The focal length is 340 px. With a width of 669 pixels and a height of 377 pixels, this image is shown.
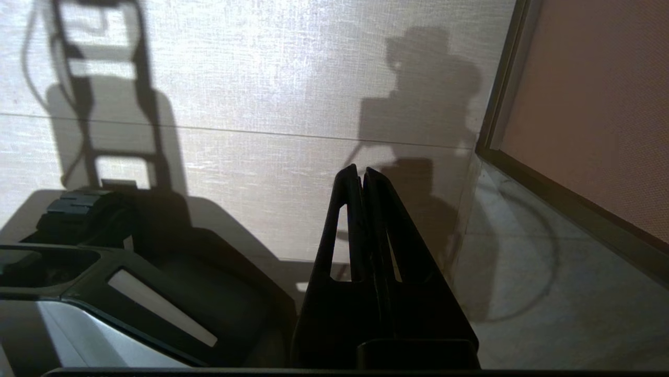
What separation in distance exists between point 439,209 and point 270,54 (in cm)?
31.2

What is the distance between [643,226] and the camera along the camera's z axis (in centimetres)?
22.2

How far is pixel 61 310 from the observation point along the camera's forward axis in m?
0.259

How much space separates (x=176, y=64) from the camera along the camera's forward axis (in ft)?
1.393

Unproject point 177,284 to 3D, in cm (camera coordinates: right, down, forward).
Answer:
(-16.5, 10.1, 35.0)

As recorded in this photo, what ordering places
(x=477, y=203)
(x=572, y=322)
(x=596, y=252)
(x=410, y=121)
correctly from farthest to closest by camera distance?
(x=572, y=322), (x=596, y=252), (x=477, y=203), (x=410, y=121)

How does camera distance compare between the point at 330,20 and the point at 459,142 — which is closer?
the point at 330,20

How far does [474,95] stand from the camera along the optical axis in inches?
17.05

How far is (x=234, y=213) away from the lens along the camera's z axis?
503mm

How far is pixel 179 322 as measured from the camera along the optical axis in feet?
1.035

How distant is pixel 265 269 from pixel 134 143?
264 millimetres

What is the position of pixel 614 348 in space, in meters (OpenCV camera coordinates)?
(0.507, 0.293, 0.610)

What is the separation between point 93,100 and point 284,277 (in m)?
0.364

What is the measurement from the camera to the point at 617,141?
0.253 meters

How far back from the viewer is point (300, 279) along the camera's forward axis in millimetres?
544

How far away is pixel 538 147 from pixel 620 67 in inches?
4.04

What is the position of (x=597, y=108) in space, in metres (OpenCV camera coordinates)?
(0.214, -0.065, 0.275)

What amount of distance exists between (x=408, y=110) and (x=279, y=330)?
1.289 ft

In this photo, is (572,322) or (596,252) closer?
(596,252)

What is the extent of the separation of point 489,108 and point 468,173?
92mm

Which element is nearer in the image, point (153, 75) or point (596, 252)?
point (153, 75)

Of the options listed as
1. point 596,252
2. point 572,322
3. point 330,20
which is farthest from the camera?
point 572,322

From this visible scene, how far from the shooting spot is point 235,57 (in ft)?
1.382
